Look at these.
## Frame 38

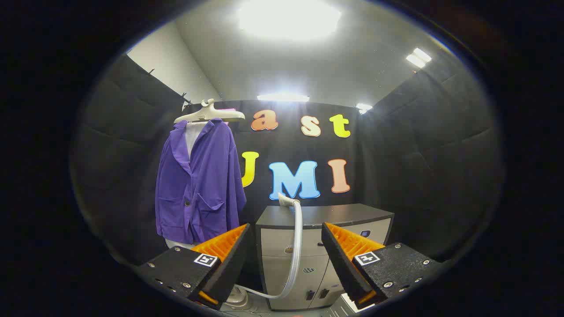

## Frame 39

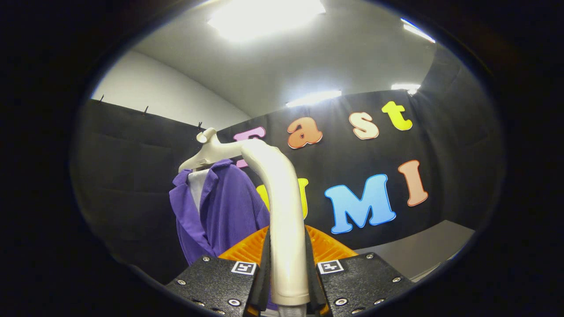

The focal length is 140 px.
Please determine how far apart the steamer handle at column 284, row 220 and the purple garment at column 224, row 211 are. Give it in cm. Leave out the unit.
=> 24
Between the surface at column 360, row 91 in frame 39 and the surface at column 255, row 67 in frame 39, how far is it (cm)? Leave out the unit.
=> 203
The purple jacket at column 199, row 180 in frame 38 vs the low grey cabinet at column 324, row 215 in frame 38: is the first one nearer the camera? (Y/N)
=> Y.
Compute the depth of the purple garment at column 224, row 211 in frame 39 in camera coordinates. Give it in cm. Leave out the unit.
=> 29
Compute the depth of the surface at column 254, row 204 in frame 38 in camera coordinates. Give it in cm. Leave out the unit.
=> 92
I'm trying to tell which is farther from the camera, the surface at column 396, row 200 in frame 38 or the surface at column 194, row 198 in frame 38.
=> surface at column 396, row 200 in frame 38
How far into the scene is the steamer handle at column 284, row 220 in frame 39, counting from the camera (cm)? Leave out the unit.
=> 11
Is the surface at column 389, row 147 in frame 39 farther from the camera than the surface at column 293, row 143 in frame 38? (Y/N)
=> N.
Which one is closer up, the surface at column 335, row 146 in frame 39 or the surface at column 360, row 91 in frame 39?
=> surface at column 335, row 146 in frame 39
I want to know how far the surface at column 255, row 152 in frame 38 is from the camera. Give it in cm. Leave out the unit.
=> 104
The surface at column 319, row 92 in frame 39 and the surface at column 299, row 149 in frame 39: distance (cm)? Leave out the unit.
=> 223
